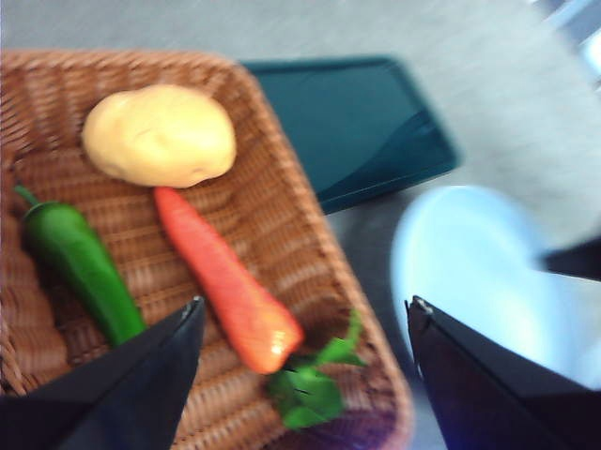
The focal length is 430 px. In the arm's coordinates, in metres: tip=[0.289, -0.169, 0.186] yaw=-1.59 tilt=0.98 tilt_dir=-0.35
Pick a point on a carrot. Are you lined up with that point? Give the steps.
Carrot: pixel (228, 285)
Spot straight below the gripper: (191, 396)
Offset right in the image ≈ 0.007 m
Offset up in the image ≈ 0.059 m
Image right, in the arm's axes = (cos(yaw), sin(yaw)) = (cos(-1.59), sin(-1.59)) = (-0.019, -1.000)
Image up, in the arm's axes = (-sin(yaw), cos(yaw)) = (1.000, -0.019)
Move = offset right · image right + offset up · image up = 0.007 · (-0.019, -1.000) + 0.059 · (1.000, -0.019) = (0.059, -0.008) m
Goal = tip + move = (0.289, -0.169) + (0.059, -0.008) = (0.348, -0.177) m
Distance to move = √(0.059² + (-0.008)²) = 0.060 m
Lined up (within 0.02 m)? 0.060 ≥ 0.02, so no
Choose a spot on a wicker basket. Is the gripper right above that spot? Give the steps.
Wicker basket: pixel (261, 205)
Spot straight below the gripper: (191, 396)
Offset right in the image ≈ 0.028 m
Offset up in the image ≈ 0.130 m
Image right, in the arm's axes = (cos(yaw), sin(yaw)) = (cos(-1.59), sin(-1.59)) = (-0.019, -1.000)
Image up, in the arm's axes = (-sin(yaw), cos(yaw)) = (1.000, -0.019)
Move = offset right · image right + offset up · image up = 0.028 · (-0.019, -1.000) + 0.130 · (1.000, -0.019) = (0.129, -0.030) m
Goal = tip + move = (0.289, -0.169) + (0.129, -0.030) = (0.418, -0.199) m
Distance to move = √(0.129² + (-0.030)²) = 0.132 m
Lined up (within 0.02 m)? 0.132 ≥ 0.02, so no
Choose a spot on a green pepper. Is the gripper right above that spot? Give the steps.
Green pepper: pixel (61, 239)
Spot straight below the gripper: (191, 396)
Offset right in the image ≈ -0.087 m
Offset up in the image ≈ 0.070 m
Image right, in the arm's axes = (cos(yaw), sin(yaw)) = (cos(-1.59), sin(-1.59)) = (-0.019, -1.000)
Image up, in the arm's axes = (-sin(yaw), cos(yaw)) = (1.000, -0.019)
Move = offset right · image right + offset up · image up = -0.087 · (-0.019, -1.000) + 0.070 · (1.000, -0.019) = (0.072, 0.086) m
Goal = tip + move = (0.289, -0.169) + (0.072, 0.086) = (0.361, -0.083) m
Distance to move = √(0.072² + 0.086²) = 0.112 m
Lined up (within 0.02 m)? 0.112 ≥ 0.02, so no
